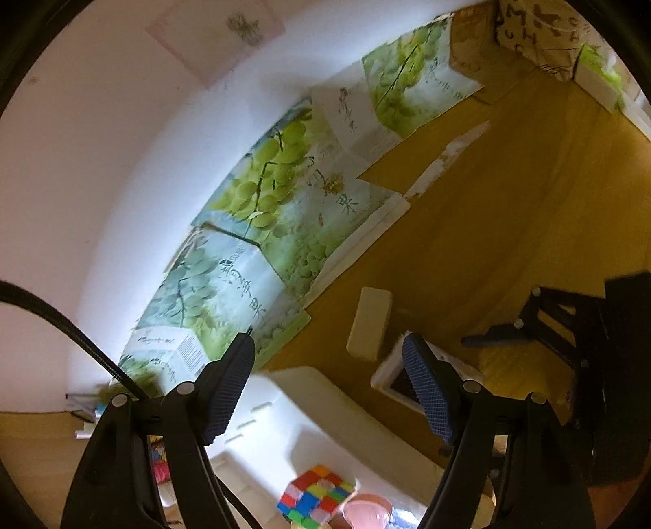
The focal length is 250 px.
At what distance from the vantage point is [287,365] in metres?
0.254

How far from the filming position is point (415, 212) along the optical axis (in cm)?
23.2

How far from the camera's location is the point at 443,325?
0.679 feet

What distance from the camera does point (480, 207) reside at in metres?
0.209

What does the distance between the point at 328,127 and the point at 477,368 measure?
27.1 centimetres

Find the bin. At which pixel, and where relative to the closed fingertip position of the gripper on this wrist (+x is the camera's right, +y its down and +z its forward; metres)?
(285, 427), offset (-0.046, 0.142, 0.112)

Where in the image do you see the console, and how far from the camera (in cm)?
[397,383], 18.3 cm

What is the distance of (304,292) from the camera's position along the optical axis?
0.851 feet

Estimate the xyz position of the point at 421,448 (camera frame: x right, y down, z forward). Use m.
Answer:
(0.094, 0.176, 0.191)

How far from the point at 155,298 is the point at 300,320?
0.534ft

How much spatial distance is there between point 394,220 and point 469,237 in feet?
0.250

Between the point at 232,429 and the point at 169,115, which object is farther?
the point at 232,429

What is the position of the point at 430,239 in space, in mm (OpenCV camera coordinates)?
(99, -31, 223)

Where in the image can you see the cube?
(315,495)

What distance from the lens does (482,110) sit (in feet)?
0.706

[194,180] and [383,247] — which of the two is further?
[383,247]

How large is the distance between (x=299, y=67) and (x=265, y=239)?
0.193 meters

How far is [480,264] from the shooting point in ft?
0.665

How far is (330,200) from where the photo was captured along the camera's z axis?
265mm

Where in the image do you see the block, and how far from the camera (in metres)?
(370, 324), 0.194 metres

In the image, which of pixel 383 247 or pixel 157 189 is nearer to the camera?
pixel 157 189
